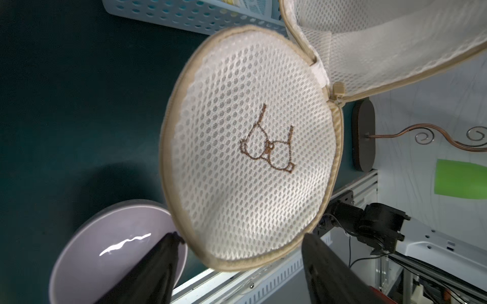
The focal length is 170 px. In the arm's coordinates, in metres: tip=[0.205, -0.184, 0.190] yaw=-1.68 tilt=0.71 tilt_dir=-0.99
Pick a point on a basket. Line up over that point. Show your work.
Basket: at (203, 17)
Spot straight below the gripper: (227, 231)
Offset right in the image ~ 0.034 m, after correcting for the viewing angle (in raw pixels, the point is left of the landing spot)
Offset up in the image ~ 0.198 m
Image right, in the arm's axes = (cos(yaw), sin(yaw)) = (cos(-1.68), sin(-1.68)) = (-0.109, -0.994)
Image up, in the arm's axes = (-sin(yaw), cos(yaw)) = (0.994, -0.109)
Move = offset right * image right + offset up * image up = 0.034 * (-0.109, -0.994) + 0.198 * (0.994, -0.109) = (0.193, -0.055) m
New position = tip + move = (0.205, -0.184) + (0.193, -0.055) = (0.398, -0.239) m
Distance to move = sqrt(0.193**2 + (-0.055)**2) = 0.201 m
Lined up before moving (within 0.02 m)? 0.201 >= 0.02, so no
